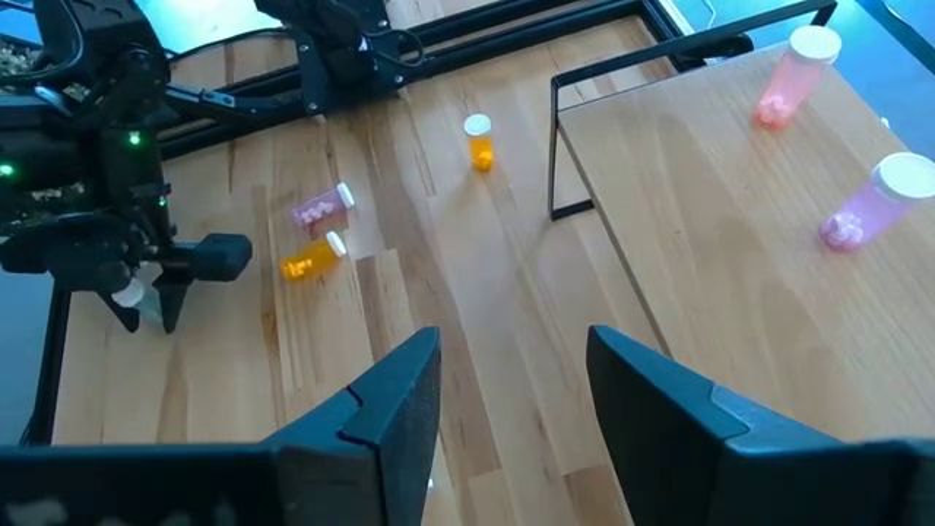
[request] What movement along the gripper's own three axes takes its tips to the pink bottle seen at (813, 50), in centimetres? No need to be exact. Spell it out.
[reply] eighteen centimetres right; eight centimetres up; twenty centimetres forward
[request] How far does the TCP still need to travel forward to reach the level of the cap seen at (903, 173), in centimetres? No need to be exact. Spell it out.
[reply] thirteen centimetres
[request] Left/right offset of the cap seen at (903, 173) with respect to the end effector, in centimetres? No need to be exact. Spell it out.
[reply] twenty centimetres right
